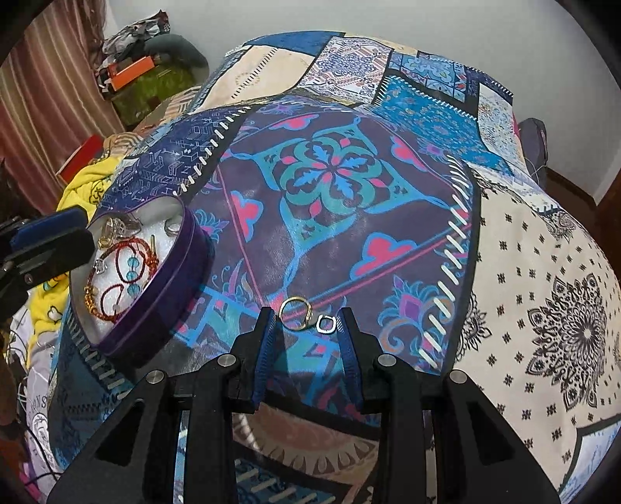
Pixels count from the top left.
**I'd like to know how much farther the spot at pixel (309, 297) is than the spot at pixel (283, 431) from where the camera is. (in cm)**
~3.8 cm

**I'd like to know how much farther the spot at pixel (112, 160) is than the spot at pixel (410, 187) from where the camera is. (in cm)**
~22.8 cm

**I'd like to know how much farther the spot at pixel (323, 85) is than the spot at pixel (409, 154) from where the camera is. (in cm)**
~22.5 cm

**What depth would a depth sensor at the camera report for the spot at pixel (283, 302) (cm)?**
~13.0 cm

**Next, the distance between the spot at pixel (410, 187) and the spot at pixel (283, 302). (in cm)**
~10.9 cm

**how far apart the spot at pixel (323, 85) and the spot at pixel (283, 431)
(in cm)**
~51.4 cm

